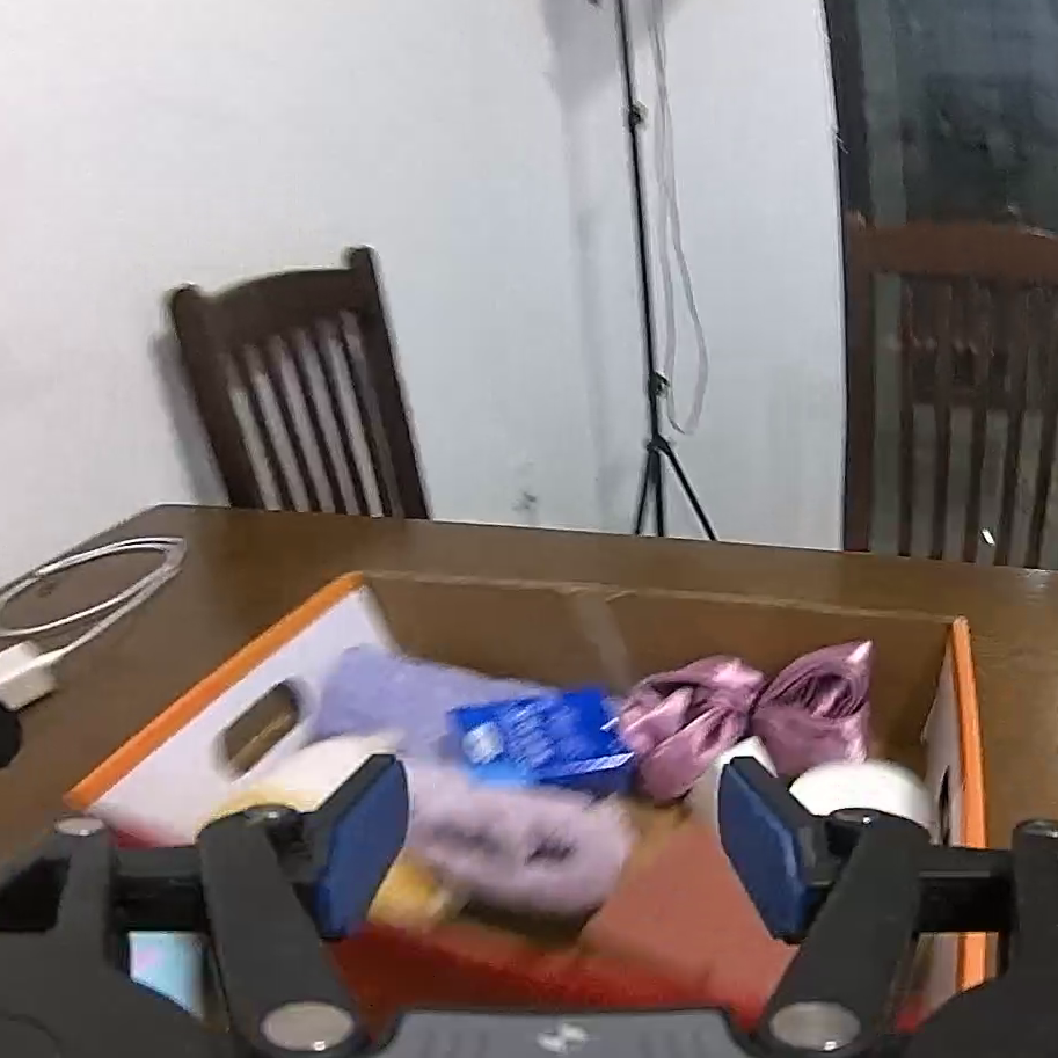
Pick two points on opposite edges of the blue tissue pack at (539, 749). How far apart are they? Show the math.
True span ≈ 7.0 cm
Edges: (462, 762), (619, 736)
Span in the image = √((619 − 462)² + (762 − 736)²) = 159 px
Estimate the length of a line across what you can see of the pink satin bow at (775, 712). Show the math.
True span ≈ 11.0 cm
Edges: (624, 740), (868, 696)
Span in the image = √((868 − 624)² + (740 − 696)²) = 248 px
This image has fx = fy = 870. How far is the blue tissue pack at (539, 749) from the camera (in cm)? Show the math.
Depth = focal length × true span / span in the image = 870 × 7.0 / 159 = 38.3 cm
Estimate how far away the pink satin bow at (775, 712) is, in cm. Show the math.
Depth = focal length × true span / span in the image = 870 × 11.0 / 248 = 38.6 cm
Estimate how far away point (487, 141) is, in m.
1.48
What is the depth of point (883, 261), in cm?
105.6
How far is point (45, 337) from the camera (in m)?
0.73
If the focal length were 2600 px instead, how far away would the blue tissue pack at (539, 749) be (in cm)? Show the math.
Depth = focal length × true span / span in the image = 2600 × 7.0 / 159 = 114.5 cm
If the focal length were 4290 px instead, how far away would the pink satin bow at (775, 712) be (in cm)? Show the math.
Depth = focal length × true span / span in the image = 4290 × 11.0 / 248 = 190.3 cm
